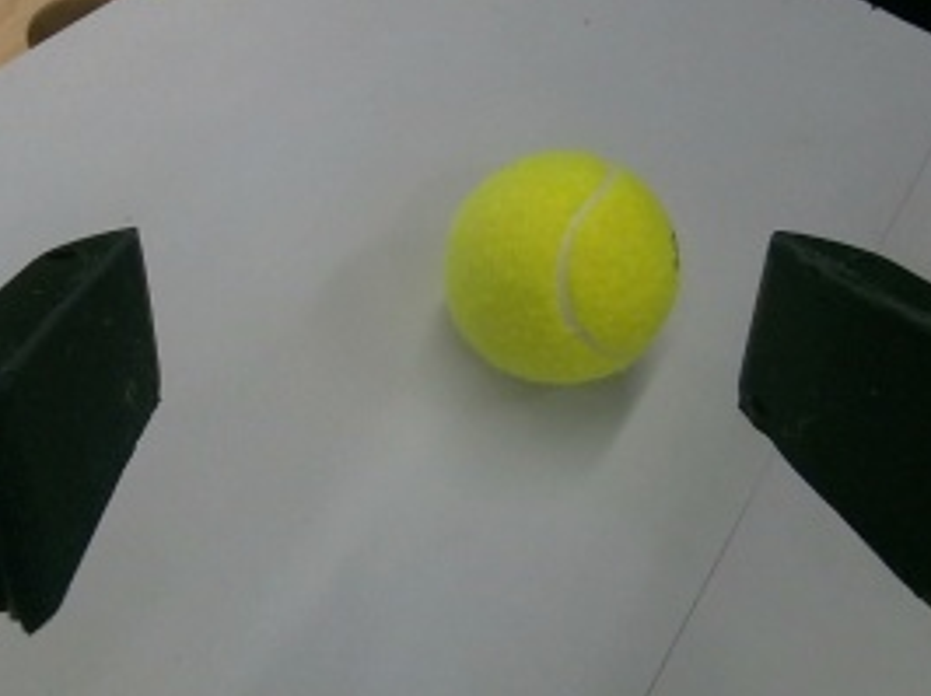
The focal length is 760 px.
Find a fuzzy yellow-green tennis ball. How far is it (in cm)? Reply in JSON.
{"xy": [565, 260], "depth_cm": 19.1}
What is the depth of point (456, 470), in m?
0.223
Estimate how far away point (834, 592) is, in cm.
21.7
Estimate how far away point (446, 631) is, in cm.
20.0
